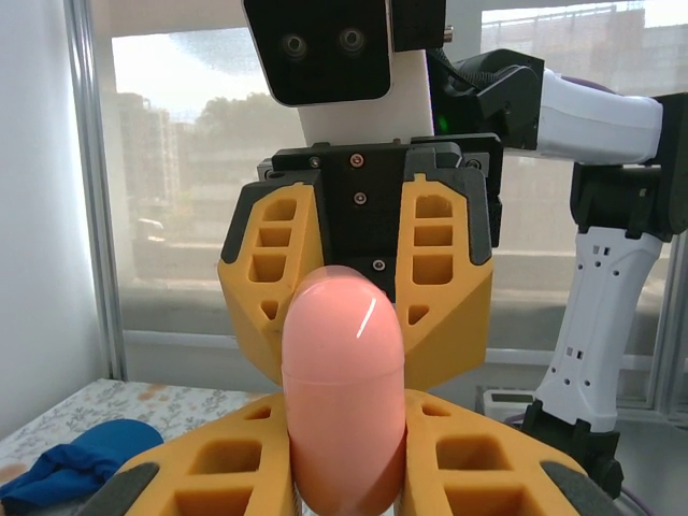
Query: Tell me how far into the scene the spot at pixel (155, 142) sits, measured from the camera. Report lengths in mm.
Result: Close to 825 mm.
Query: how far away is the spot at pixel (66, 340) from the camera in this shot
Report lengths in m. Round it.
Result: Maybe 0.79 m.
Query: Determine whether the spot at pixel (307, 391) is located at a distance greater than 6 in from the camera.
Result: nope
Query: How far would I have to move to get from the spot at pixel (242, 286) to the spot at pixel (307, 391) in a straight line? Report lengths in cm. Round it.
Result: Close to 6 cm.
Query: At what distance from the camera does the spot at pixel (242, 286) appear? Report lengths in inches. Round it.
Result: Roughly 5 in.
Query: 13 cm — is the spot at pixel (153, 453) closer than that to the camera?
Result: yep
